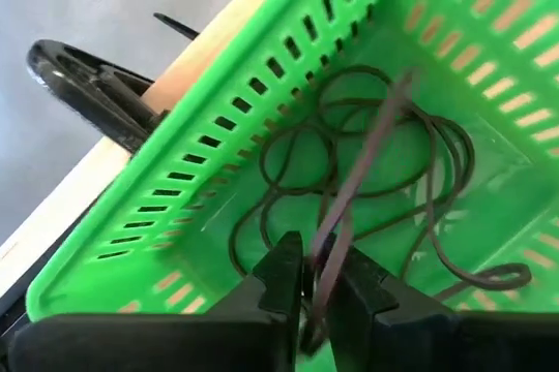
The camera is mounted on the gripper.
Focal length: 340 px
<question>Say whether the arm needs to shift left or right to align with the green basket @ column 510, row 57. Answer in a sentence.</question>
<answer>Compared with the jaws, the green basket @ column 510, row 57 is off to the right.</answer>
